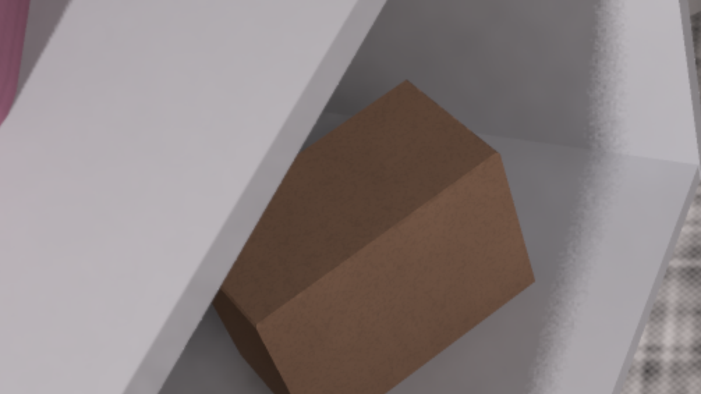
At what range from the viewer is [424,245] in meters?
0.441

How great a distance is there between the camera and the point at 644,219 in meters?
0.489

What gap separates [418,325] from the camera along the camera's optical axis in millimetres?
460

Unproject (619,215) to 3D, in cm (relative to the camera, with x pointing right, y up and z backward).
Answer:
(9.2, -0.6, -49.3)

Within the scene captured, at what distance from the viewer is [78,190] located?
9.80 inches

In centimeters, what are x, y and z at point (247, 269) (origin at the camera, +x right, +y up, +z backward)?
(-3.1, -2.2, -43.3)

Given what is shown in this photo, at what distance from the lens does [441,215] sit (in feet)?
1.436

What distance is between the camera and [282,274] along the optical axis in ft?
1.404

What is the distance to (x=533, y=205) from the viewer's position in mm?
507

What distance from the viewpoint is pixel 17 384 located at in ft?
0.732

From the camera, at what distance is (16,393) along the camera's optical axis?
22.2 cm

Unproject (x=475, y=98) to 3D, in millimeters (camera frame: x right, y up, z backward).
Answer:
(45, 36, -522)
